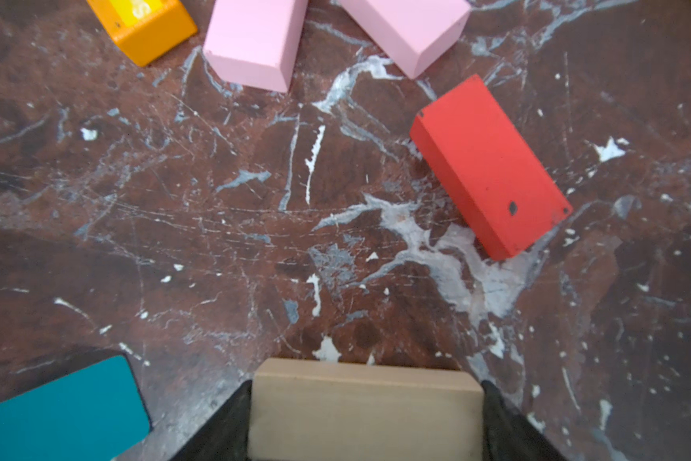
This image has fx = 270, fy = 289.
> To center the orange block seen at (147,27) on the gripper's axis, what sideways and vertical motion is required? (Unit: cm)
To center the orange block seen at (147,27) on the tool axis, the gripper moves 8.1 centimeters left and 10.9 centimeters up.
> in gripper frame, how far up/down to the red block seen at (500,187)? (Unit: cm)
The gripper's vertical error to the red block seen at (500,187), expressed in its own frame, is 6.0 centimeters up.
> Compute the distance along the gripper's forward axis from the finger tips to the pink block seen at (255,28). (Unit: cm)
The pink block seen at (255,28) is 6.2 centimeters ahead.
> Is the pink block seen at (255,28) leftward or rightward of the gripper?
Confirmed: left.
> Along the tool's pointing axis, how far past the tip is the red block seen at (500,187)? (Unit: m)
Estimated 0.033 meters.
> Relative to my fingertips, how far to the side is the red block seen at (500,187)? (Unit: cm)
Estimate: 5.1 centimeters right.
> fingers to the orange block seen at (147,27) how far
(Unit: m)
Close to 0.151 meters.
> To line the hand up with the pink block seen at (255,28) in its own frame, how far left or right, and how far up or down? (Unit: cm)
Aligning the claw with the pink block seen at (255,28) in the gripper's frame takes 3.9 centimeters left and 10.8 centimeters up.
